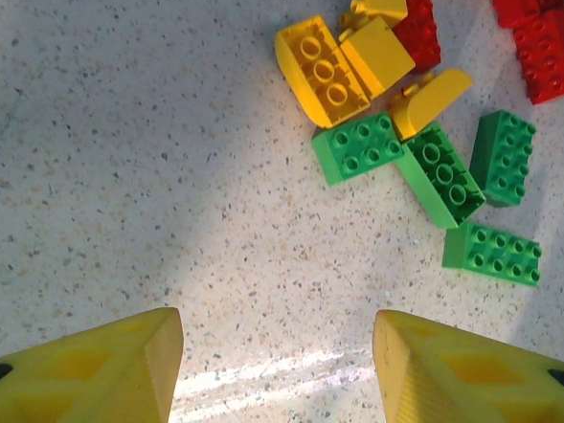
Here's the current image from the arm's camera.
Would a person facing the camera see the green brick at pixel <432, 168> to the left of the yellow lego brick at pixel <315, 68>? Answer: yes
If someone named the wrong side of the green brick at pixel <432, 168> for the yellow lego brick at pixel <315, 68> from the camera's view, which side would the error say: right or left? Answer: right
